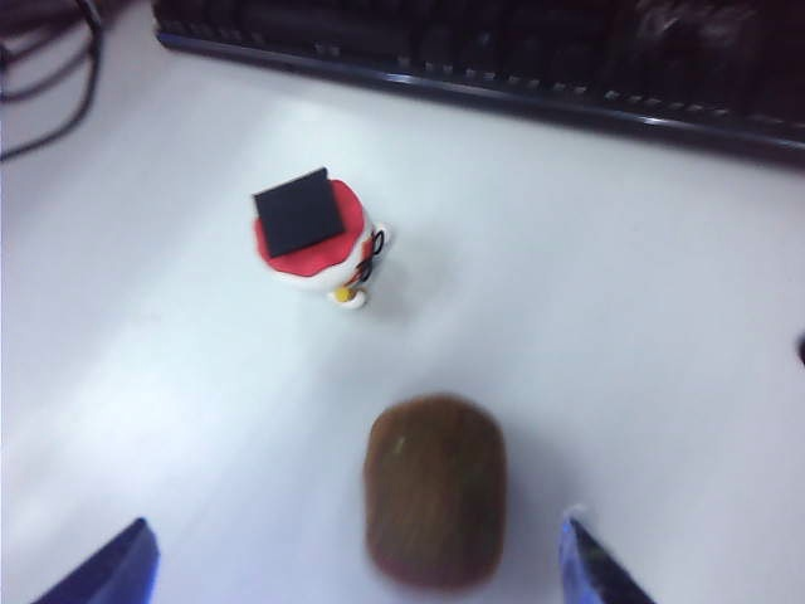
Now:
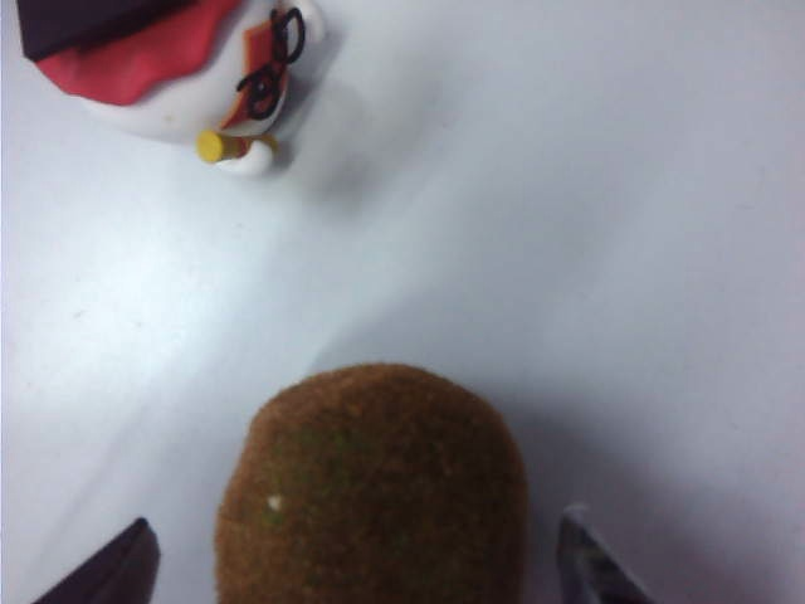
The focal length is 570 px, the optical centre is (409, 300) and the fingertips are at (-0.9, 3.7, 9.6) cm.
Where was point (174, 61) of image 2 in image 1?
[333, 257]
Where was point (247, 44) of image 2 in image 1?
[362, 248]
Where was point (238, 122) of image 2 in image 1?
[352, 282]
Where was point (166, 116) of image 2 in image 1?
[322, 282]
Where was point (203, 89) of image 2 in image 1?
[342, 269]
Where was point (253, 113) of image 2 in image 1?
[359, 278]
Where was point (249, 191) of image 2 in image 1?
[347, 318]
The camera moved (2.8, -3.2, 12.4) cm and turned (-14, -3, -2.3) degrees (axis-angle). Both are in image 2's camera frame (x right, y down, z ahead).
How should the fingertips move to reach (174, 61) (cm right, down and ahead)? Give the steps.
Match in image 1: (333, 257)
Lens distortion: small
Corrected for the turn = (333, 257) rotated by (14, 3, 2.3) degrees = (365, 109)
Disparity in x = 365 - 174 = 191 px
Pixels from centre = 365 - 409 = -44 px
Depth = (focal length * move right - pixels from centre * move ahead) / disparity = (570 * 2.8 - (-44) * 12.4) / 191 = (1596 - (-545.6)) / 191 = 2141.6 / 191 = 11.2 cm
Right of the camera = (x - centre x) * depth / focal length = (174 - 409) * 11.2 / 570 = -4.6 cm
Down from the camera = (y - centre y) * depth / focal length = (61 - 300) * 11.2 / 570 = -4.7 cm
From the fingertips = (right, down, depth) - fingertips = (-4.6, -4.7, 11.2) - (-0.9, 3.7, 9.6) = (-3.7, -8.4, 1.6) cm
Between the fingers? no
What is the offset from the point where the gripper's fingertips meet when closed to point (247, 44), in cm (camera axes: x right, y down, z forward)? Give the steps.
Match in image 1: (362, 248)
Lens distortion: small
Corrected for the turn = (362, 248) rotated by (14, 3, 2.3) degrees = (395, 100)
Disparity in x = 395 - 247 = 148 px
Pixels from centre = 395 - 409 = -14 px
Depth = (focal length * move right - pixels from centre * move ahead) / disparity = (570 * 2.8 - (-14) * 12.4) / 148 = (1596 - (-173.6)) / 148 = 1769.6 / 148 = 12.0 cm
Right of the camera = (x - centre x) * depth / focal length = (247 - 409) * 12.0 / 570 = -3.4 cm
Down from the camera = (y - centre y) * depth / focal length = (44 - 300) * 12.0 / 570 = -5.4 cm
From the fingertips = (right, down, depth) - fingertips = (-3.4, -5.4, 12.0) - (-0.9, 3.7, 9.6) = (-2.5, -9.1, 2.4) cm
Between the fingers? no
